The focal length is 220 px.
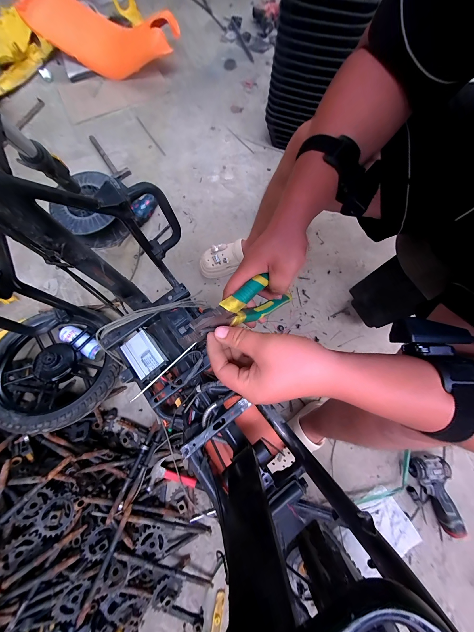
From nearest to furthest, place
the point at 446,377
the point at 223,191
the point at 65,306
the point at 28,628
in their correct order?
the point at 446,377, the point at 65,306, the point at 28,628, the point at 223,191

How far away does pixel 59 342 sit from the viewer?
0.765 m

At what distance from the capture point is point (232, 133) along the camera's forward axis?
3.661 ft

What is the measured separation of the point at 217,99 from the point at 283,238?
1464 mm

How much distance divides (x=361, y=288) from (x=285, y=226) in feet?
1.861

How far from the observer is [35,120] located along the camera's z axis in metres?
1.197

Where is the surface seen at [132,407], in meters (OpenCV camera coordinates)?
(-0.371, 0.327, 0.792)

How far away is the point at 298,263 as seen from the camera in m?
0.263

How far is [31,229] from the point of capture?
10.99 inches

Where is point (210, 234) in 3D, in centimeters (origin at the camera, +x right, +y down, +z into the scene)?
(-11.3, -34.5, 94.4)

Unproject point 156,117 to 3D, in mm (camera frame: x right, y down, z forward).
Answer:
(-436, -1069, 1199)

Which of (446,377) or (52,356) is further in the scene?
(52,356)

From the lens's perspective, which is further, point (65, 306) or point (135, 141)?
point (135, 141)

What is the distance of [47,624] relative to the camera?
584 millimetres

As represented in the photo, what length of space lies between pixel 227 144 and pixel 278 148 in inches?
9.98

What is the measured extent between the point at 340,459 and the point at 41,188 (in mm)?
955

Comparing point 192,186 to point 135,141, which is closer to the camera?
point 192,186

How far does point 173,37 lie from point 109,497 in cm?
227.8

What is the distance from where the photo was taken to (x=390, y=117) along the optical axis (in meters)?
0.281

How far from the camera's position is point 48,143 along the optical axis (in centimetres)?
109.8

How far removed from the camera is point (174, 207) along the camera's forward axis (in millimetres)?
981

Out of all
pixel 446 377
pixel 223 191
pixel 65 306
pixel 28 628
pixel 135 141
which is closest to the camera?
pixel 446 377

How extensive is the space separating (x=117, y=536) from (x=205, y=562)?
284 mm
